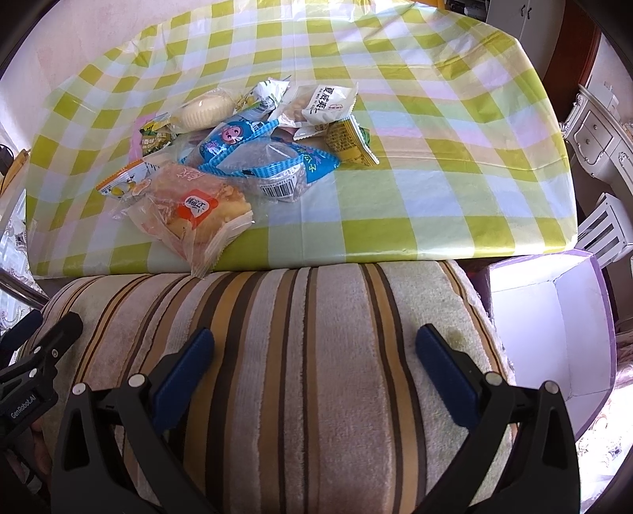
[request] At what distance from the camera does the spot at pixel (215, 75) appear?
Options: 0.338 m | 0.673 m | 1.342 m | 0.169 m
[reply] 0.338 m
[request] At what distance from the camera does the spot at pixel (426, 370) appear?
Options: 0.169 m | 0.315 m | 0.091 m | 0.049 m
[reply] 0.091 m
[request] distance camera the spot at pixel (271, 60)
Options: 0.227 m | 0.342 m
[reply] 0.342 m
